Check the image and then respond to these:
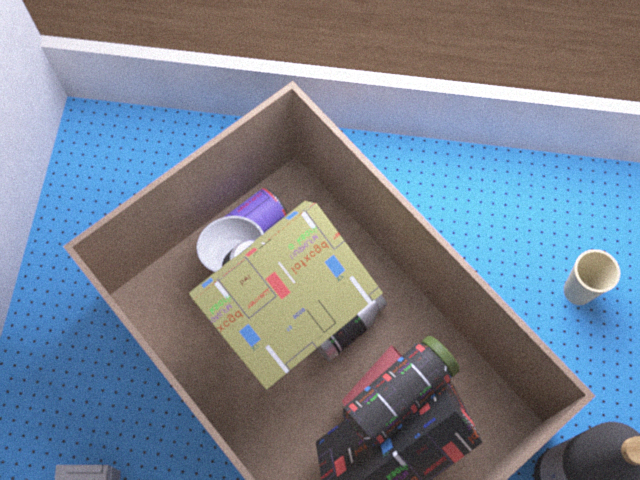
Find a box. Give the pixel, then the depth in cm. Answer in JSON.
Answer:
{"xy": [286, 293], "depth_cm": 110.5}

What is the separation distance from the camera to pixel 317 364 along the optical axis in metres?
1.282

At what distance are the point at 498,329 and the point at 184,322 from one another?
48.5 cm

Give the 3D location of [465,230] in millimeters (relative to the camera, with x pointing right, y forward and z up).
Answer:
(239, 1366, 16)

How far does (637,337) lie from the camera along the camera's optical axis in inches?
51.22

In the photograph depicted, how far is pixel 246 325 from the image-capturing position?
3.595 feet

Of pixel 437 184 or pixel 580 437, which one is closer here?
pixel 580 437

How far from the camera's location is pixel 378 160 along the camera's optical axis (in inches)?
55.59

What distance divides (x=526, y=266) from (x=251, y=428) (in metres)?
0.507

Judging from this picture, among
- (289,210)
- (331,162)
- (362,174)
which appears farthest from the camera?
(289,210)

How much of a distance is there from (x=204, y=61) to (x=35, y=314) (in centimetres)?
47.9

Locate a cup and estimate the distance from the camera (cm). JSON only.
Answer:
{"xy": [593, 275], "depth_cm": 130.4}

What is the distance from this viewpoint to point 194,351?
50.73 inches

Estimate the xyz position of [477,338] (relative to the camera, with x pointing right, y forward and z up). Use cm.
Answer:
(23.6, 124.8, -14.8)

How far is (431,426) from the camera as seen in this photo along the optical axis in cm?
103.3

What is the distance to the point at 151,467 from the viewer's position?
1228mm

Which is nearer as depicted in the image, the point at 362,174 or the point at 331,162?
the point at 362,174

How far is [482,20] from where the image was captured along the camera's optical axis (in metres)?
2.638

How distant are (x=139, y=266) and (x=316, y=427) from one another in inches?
14.74
